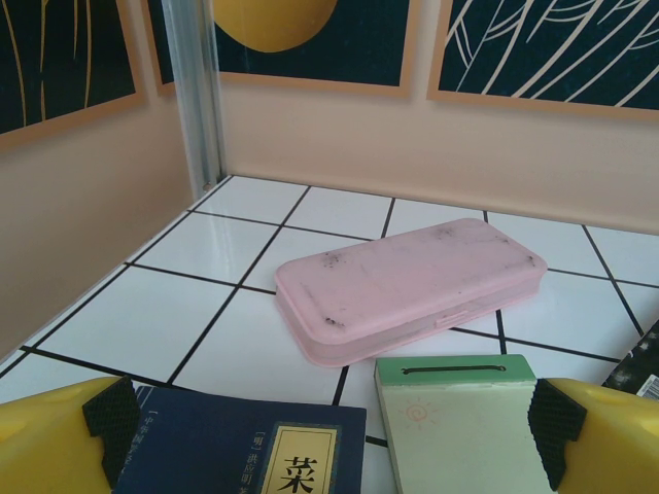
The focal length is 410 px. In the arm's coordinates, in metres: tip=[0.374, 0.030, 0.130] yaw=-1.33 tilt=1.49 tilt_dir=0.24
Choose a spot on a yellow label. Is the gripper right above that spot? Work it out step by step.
Yellow label: at (299, 463)
Where the gripper would land: below the image
Gap right in the image ≈ -0.010 m
Gap up in the image ≈ 0.051 m
Image right, in the arm's axes = (cos(yaw), sin(yaw)) = (cos(-1.33), sin(-1.33)) = (0.238, -0.971)
Image up, in the arm's axes = (-sin(yaw), cos(yaw)) = (0.971, 0.238)
Move = gap right × image right + gap up × image up = -0.010 × (0.238, -0.971) + 0.051 × (0.971, 0.238) = (0.047, 0.022) m
New position = tip + move = (0.374, 0.030) + (0.047, 0.022) = (0.421, 0.052) m
Length of the move = √(0.047² + 0.022²) = 0.052 m
Lined up (within 0.02 m)? 0.052 ≥ 0.02, so no
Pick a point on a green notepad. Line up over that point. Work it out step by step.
Green notepad: at (458, 422)
Where the gripper would land: below the image
Gap right in the image ≈ 0.072 m
Gap up in the image ≈ 0.074 m
Image right, in the arm's axes = (cos(yaw), sin(yaw)) = (cos(-1.33), sin(-1.33)) = (0.238, -0.971)
Image up, in the arm's axes = (-sin(yaw), cos(yaw)) = (0.971, 0.238)
Move = gap right × image right + gap up × image up = 0.072 × (0.238, -0.971) + 0.074 × (0.971, 0.238) = (0.089, -0.052) m
New position = tip + move = (0.374, 0.030) + (0.089, -0.052) = (0.463, -0.022) m
Length of the move = √(0.089² + (-0.052)²) = 0.103 m
Lined up to begin with (within 0.02 m)? 0.103 ≥ 0.02, so no
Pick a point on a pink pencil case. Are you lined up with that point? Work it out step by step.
Pink pencil case: at (412, 283)
Where the gripper would land: below the image
Gap right in the image ≈ 0.061 m
Gap up in the image ≈ 0.172 m
Image right, in the arm's axes = (cos(yaw), sin(yaw)) = (cos(-1.33), sin(-1.33)) = (0.238, -0.971)
Image up, in the arm's axes = (-sin(yaw), cos(yaw)) = (0.971, 0.238)
Move = gap right × image right + gap up × image up = 0.061 × (0.238, -0.971) + 0.172 × (0.971, 0.238) = (0.182, -0.018) m
New position = tip + move = (0.374, 0.030) + (0.182, -0.018) = (0.556, 0.012) m
Length of the move = √(0.182² + (-0.018)²) = 0.183 m
Lined up (within 0.02 m)? 0.183 ≥ 0.02, so no
